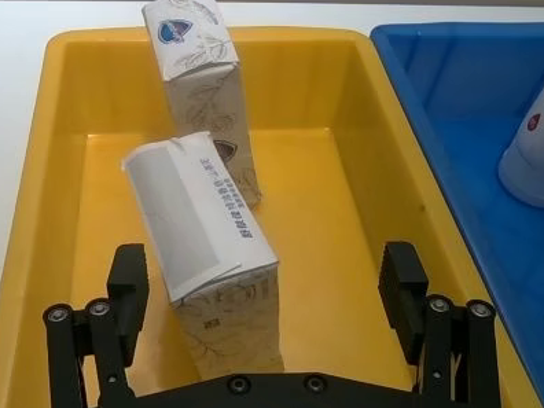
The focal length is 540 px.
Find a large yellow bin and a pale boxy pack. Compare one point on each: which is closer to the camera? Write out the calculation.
Large yellow bin: pixel (348, 183), depth ≈ 33.3 cm
Pale boxy pack: pixel (195, 52), depth ≈ 23.5 cm
Depths: 23.5 < 33.3
Closer: pale boxy pack
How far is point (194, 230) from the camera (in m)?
0.168
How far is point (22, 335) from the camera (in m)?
0.190
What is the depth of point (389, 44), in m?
0.315
